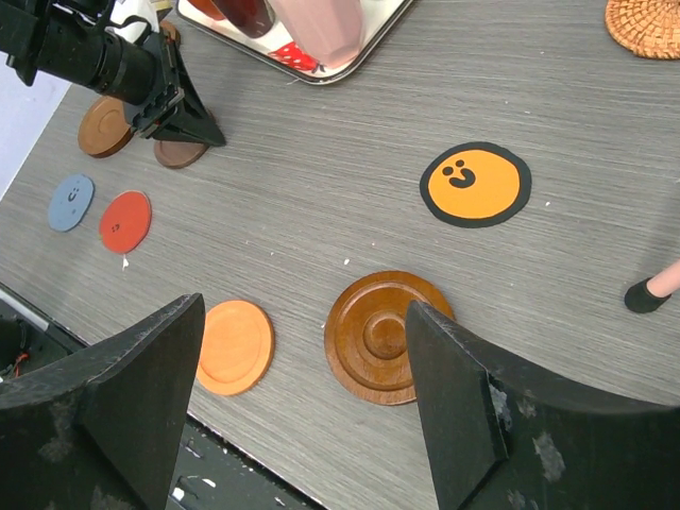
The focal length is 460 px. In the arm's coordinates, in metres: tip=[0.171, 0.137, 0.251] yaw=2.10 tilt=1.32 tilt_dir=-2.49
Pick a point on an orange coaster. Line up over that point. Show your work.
Orange coaster: at (234, 345)
Where the gripper would land: (437, 394)
Offset right in the image ≈ -0.181 m
Offset up in the image ≈ 0.053 m
Image right, in the arm's axes = (cos(yaw), sin(yaw)) = (cos(2.10), sin(2.10)) = (-0.505, 0.863)
Image up, in the arm's axes = (-sin(yaw), cos(yaw)) = (-0.863, -0.505)
Move = offset right · image right + offset up · image up = -0.181 · (-0.505, 0.863) + 0.053 · (-0.863, -0.505) = (0.046, -0.183) m
Target = tip + move = (0.171, 0.137) + (0.046, -0.183) = (0.217, -0.046) m
Distance to move = √(0.046² + (-0.183)²) = 0.189 m
Lined up to begin with (within 0.02 m)? 0.189 ≥ 0.02, so no
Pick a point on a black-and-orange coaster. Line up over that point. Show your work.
Black-and-orange coaster: at (475, 183)
Where the gripper would land: (437, 394)
Offset right in the image ≈ 0.052 m
Offset up in the image ≈ 0.174 m
Image right, in the arm's axes = (cos(yaw), sin(yaw)) = (cos(2.10), sin(2.10)) = (-0.505, 0.863)
Image up, in the arm's axes = (-sin(yaw), cos(yaw)) = (-0.863, -0.505)
Move = offset right · image right + offset up · image up = 0.052 · (-0.505, 0.863) + 0.174 · (-0.863, -0.505) = (-0.176, -0.043) m
Target = tip + move = (0.171, 0.137) + (-0.176, -0.043) = (-0.005, 0.094) m
Distance to move = √((-0.176)² + (-0.043)²) = 0.181 m
Lined up to begin with (within 0.02 m)? 0.181 ≥ 0.02, so no
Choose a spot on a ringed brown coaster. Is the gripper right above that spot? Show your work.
Ringed brown coaster: at (377, 335)
Where the gripper would land: (437, 394)
Offset right in the image ≈ -0.042 m
Offset up in the image ≈ 0.049 m
Image right, in the arm's axes = (cos(yaw), sin(yaw)) = (cos(2.10), sin(2.10)) = (-0.505, 0.863)
Image up, in the arm's axes = (-sin(yaw), cos(yaw)) = (-0.863, -0.505)
Move = offset right · image right + offset up · image up = -0.042 · (-0.505, 0.863) + 0.049 · (-0.863, -0.505) = (-0.021, -0.061) m
Target = tip + move = (0.171, 0.137) + (-0.021, -0.061) = (0.150, 0.076) m
Distance to move = √((-0.021)² + (-0.061)²) = 0.065 m
Lined up (within 0.02 m)? 0.065 ≥ 0.02, so no
